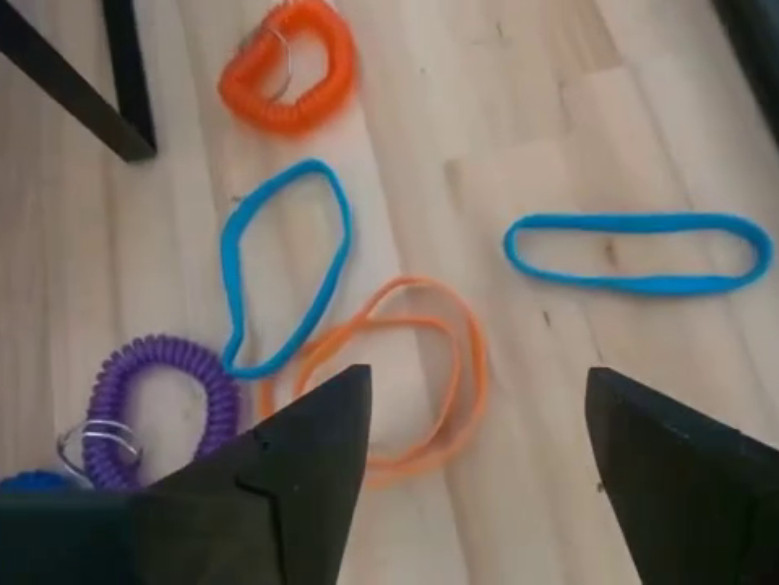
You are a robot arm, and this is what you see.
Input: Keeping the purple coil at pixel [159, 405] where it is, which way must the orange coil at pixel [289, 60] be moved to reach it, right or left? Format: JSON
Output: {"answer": "left"}
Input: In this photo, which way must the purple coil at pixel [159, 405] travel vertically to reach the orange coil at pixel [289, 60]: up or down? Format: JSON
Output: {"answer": "up"}
